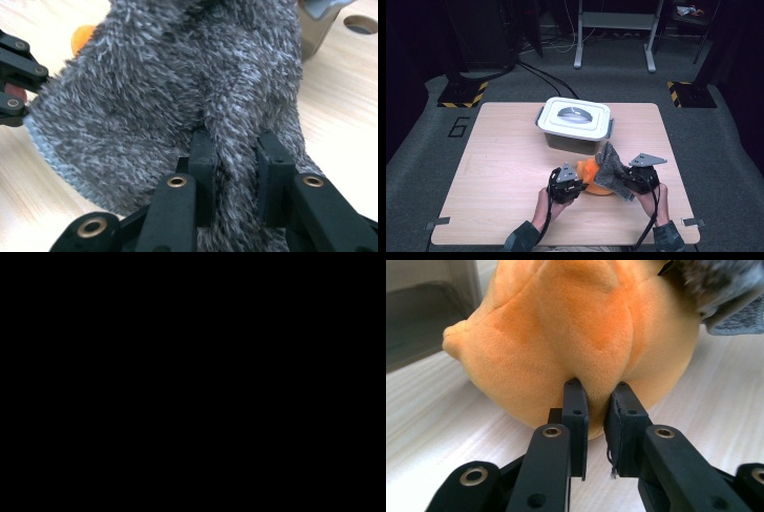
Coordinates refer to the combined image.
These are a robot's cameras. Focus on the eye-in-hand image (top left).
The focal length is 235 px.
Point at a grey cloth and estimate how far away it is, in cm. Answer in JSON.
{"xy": [189, 65], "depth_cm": 9.4}
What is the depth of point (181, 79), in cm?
9.4
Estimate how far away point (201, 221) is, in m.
0.078
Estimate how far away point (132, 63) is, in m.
0.092
